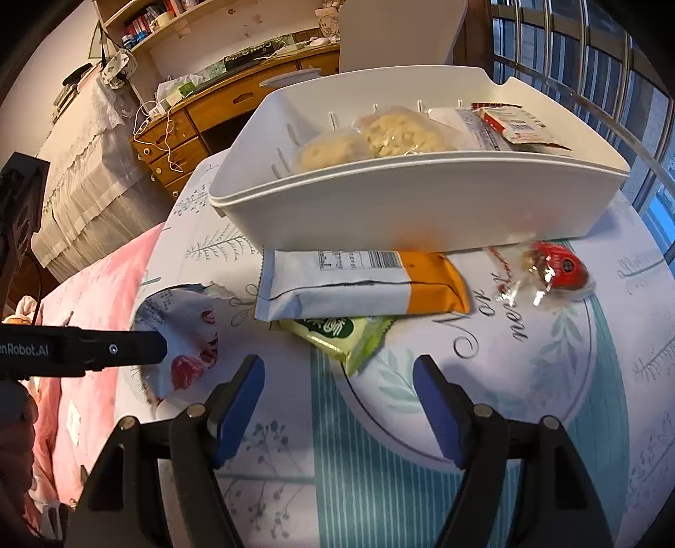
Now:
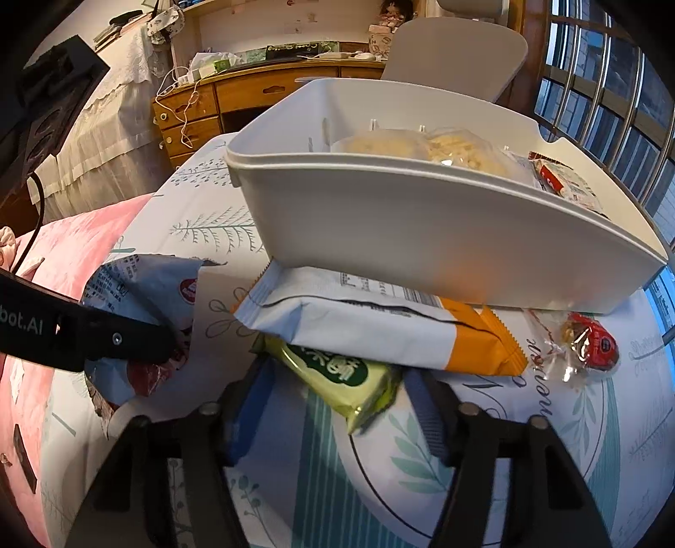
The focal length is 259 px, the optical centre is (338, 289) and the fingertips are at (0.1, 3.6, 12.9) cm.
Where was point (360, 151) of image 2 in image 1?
[309, 162]
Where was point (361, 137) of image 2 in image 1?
[312, 144]
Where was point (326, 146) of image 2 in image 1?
[294, 150]
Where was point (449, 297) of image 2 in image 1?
[413, 250]
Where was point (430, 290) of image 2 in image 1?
[394, 247]
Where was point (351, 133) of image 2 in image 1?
[313, 131]
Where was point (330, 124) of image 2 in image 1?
[293, 128]
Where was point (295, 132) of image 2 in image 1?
[264, 149]
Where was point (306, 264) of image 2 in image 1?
[294, 249]
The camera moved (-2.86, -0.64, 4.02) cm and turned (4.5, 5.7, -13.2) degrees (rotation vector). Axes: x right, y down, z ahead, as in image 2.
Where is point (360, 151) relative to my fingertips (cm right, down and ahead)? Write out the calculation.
In image 1: (309, 162)
Lens distortion: large, but it has little effect on this depth
Without the rotation = (309, 162) rotated by (-4.5, -5.7, 13.2) degrees = (311, 179)
Disparity in x = 311 - 360 = -49 px
Pixels from centre = 311 - 338 = -27 px
Depth = (focal length * move right - pixels from centre * move ahead) / disparity = (259 * (-2.86) - (-27) * 4.02) / (-49) = (-740.74 - (-108.54)) / (-49) = -632.2 / (-49) = 12.9 cm
Right of the camera: about 1.2 cm
Down from the camera: about -7.7 cm
From the fingertips = (right, down, depth) - fingertips = (1.2, -7.7, 12.9) - (0.1, 3.6, 12.9) = (1.1, -11.3, 0.0) cm
If I closed now, would that point be between the fingertips? no
